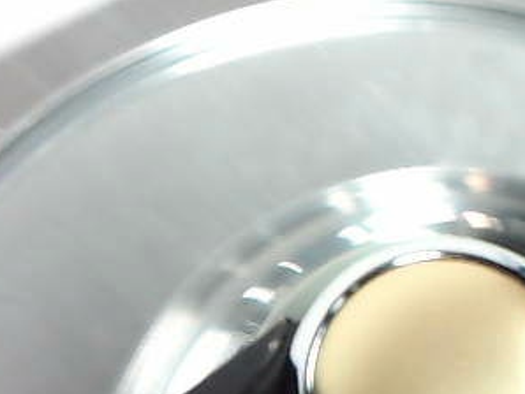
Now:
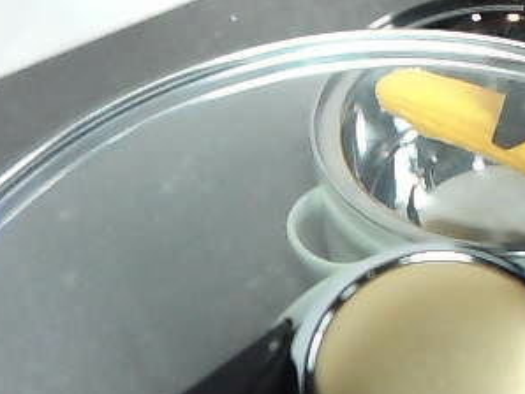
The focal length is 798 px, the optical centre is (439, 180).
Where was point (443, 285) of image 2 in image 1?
moved
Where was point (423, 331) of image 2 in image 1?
moved
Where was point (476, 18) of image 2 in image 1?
hidden
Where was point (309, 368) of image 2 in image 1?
moved
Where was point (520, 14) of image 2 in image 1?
hidden
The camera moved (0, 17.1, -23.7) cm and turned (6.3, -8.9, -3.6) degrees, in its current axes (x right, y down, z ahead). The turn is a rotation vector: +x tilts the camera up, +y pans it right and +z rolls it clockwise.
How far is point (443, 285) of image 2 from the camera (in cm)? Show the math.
Same point in image 1: it moved, so can't triangulate
Depth ≈ 11.3 cm
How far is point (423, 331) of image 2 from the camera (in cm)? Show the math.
Same point in image 1: it moved, so can't triangulate
Depth ≈ 10.9 cm
